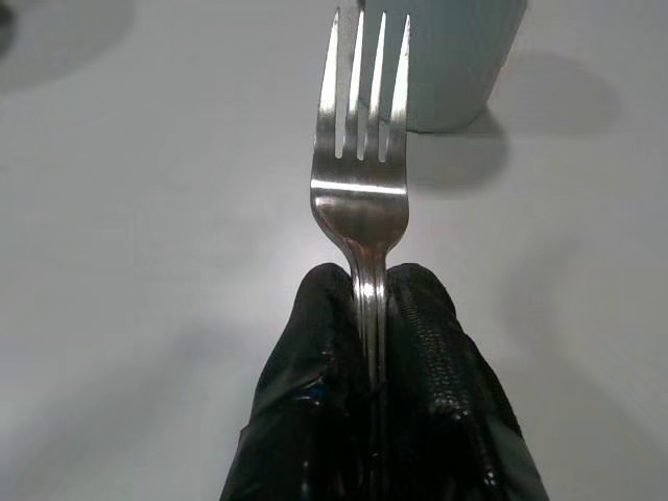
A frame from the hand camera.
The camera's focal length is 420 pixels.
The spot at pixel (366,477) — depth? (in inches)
2.6 inches.

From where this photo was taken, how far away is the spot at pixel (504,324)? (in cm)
16.8 centimeters.

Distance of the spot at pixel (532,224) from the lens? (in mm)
201 millimeters.

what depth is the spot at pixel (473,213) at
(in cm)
20.3 centimeters.

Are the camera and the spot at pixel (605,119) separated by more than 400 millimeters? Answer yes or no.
No.

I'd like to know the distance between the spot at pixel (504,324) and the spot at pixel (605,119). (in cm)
16.6 centimeters.

